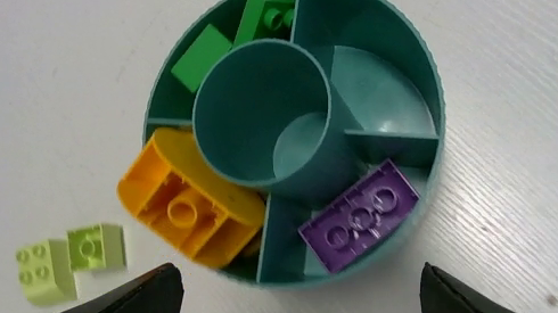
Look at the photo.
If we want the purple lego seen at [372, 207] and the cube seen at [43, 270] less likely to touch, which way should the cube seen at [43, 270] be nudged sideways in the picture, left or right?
Left.
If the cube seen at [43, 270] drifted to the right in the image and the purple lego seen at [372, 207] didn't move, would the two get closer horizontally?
Yes.
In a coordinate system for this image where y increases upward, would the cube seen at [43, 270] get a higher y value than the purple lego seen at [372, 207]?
No.
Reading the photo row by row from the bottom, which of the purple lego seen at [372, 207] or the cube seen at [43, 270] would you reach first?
The cube.
